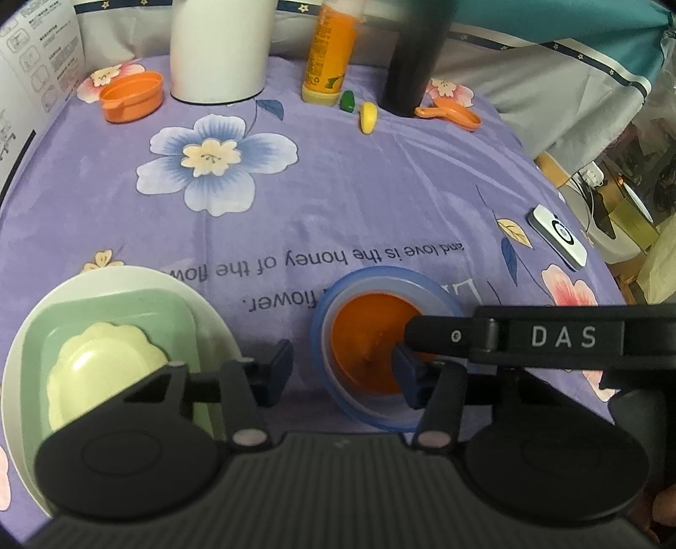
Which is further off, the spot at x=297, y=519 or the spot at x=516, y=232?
spot at x=516, y=232

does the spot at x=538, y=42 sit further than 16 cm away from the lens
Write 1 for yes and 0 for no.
1

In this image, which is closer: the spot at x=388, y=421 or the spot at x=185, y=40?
spot at x=388, y=421

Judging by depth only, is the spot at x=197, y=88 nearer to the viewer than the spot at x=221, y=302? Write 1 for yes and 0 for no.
0

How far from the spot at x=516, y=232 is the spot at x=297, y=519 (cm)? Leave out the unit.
38.1

